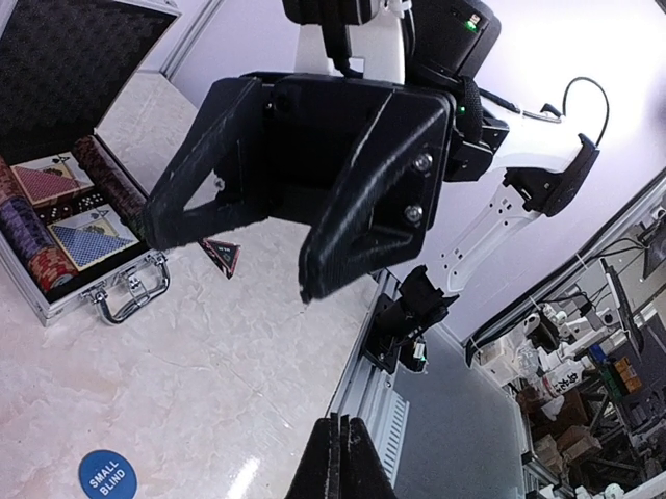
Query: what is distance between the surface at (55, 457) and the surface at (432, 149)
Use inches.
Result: Around 12.6 inches
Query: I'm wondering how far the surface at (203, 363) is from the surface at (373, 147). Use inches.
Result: Around 13.0 inches
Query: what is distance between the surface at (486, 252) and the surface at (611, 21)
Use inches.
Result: Around 23.3 inches
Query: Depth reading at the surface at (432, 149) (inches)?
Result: Around 4.8 inches
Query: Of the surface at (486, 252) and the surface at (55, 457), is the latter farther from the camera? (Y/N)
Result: N
